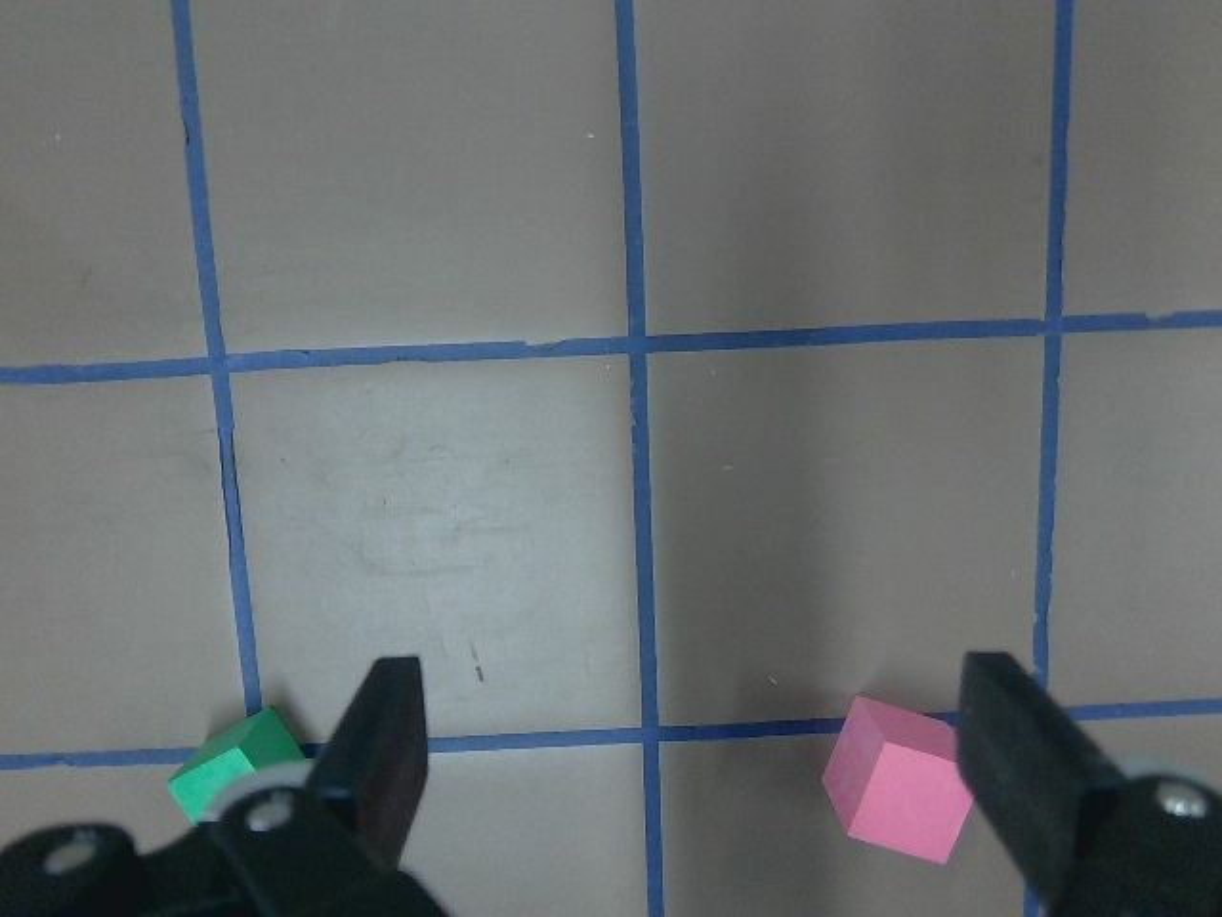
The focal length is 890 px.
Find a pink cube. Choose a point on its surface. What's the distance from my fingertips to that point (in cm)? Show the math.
Where the fingertips would meet: at (690, 672), depth ~ 15.9 cm
Pink cube: at (898, 791), depth ~ 48.7 cm
Ahead = object depth - fingertip depth = 48.7 - 15.9 = 32.8 cm
Right of the fingertips ~ 13.7 cm
Down from the fingertips ~ 14.5 cm
Straight-line distance = sqrt(ahead**2 + right**2 + down**2) = sqrt(32.8**2 + 13.7**2 + 14.5**2) = 38.4 cm
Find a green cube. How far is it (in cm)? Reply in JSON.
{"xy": [260, 740], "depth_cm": 51.0}
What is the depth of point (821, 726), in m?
0.546
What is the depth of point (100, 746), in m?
0.540
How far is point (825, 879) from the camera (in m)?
0.561
